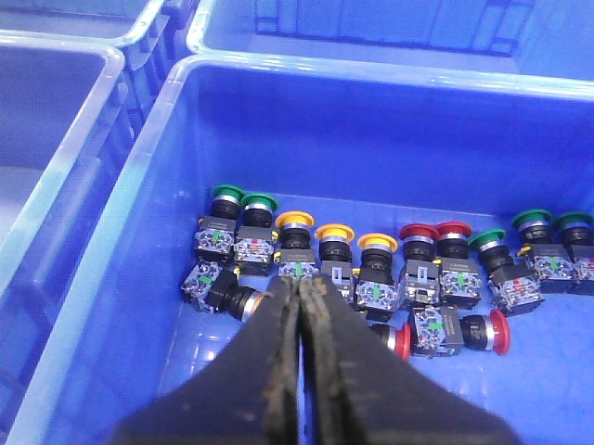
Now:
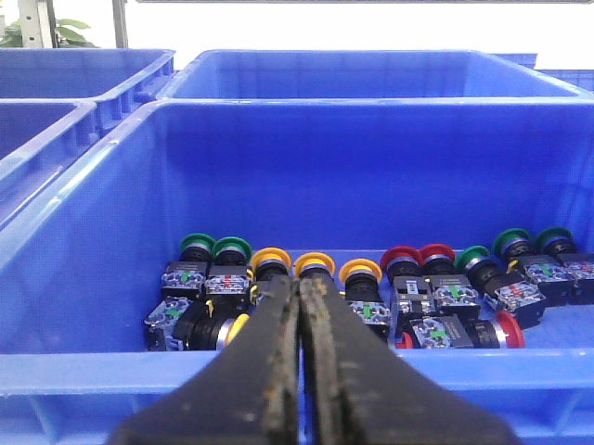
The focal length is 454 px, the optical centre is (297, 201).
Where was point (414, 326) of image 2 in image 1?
[416, 314]
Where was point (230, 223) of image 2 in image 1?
[259, 172]
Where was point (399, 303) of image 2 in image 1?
[407, 288]
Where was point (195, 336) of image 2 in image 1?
[224, 304]
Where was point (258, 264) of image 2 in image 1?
[283, 226]
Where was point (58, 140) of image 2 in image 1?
[93, 128]
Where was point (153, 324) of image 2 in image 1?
[188, 289]
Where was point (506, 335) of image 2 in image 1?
[495, 332]
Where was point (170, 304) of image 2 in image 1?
[202, 269]
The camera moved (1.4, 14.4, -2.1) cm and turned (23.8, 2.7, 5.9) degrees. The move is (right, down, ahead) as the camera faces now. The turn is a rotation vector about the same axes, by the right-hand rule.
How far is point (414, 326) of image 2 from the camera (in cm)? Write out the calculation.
Same point in image 1: (416, 314)
Lens distortion: small
Corrected for the turn = (416, 314) rotated by (-23.8, -2.7, -5.9) degrees = (441, 533)
Parallax in y = 533 − 326 = 207 px
Pixels from centre = 533 − 201 = 332 px
Depth = (focal length × move down − pixels from centre × move ahead) / parallax = (454 × 14.4 − 332 × (-2.1)) / 207 = (6537.6 − (-697.2)) / 207 = 7234.8 / 207 = 35.0 cm
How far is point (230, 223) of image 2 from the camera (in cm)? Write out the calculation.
Same point in image 1: (259, 172)
Lens distortion: small
Corrected for the turn = (259, 172) rotated by (-23.8, -2.7, -5.9) degrees = (241, 373)
Parallax in y = 373 − 223 = 150 px
Pixels from centre = 373 − 201 = 172 px
Depth = (focal length × move down − pixels from centre × move ahead) / parallax = (454 × 14.4 − 172 × (-2.1)) / 150 = (6537.6 − (-361.2)) / 150 = 6898.8 / 150 = 46.0 cm
